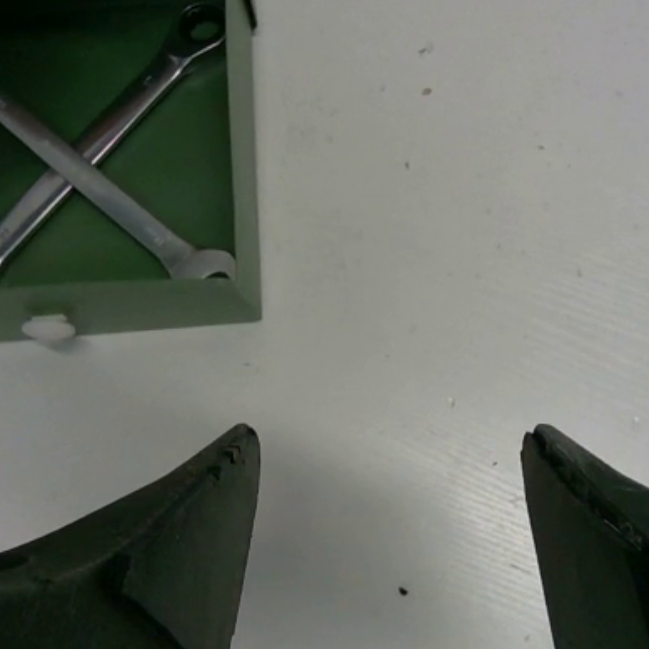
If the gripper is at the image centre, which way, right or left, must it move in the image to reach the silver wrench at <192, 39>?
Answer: left
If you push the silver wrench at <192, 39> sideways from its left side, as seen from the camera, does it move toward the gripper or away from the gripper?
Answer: toward the gripper
